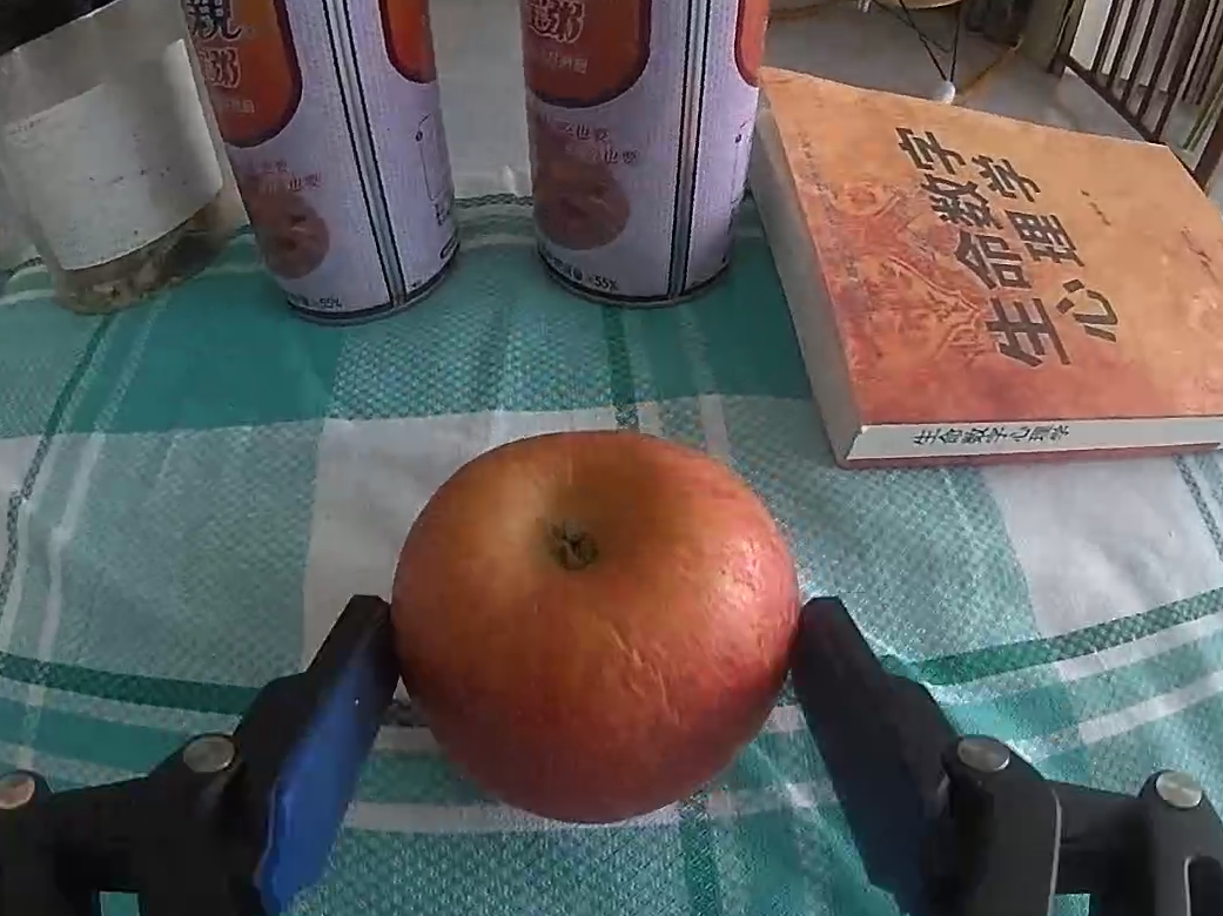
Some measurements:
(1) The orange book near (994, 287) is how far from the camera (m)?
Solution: 0.17 meters
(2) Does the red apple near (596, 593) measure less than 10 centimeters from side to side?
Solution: yes
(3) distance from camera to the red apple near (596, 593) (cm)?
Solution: 9 centimeters
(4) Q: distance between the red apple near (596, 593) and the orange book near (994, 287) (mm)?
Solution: 149 millimeters
